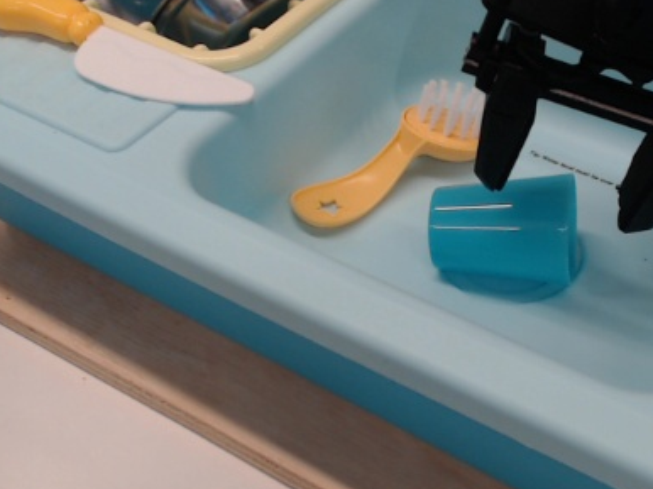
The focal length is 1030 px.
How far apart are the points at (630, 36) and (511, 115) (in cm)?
4.5
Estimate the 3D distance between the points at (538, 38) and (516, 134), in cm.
3.1
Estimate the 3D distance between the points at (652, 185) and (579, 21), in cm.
6.4
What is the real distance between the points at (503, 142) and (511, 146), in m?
0.003
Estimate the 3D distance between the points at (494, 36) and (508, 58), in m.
0.009
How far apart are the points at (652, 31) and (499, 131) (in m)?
0.06
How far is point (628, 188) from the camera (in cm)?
37.2
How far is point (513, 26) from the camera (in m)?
0.33
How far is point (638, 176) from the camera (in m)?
0.36
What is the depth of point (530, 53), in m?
0.32
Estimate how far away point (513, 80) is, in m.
0.32
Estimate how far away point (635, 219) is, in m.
0.35
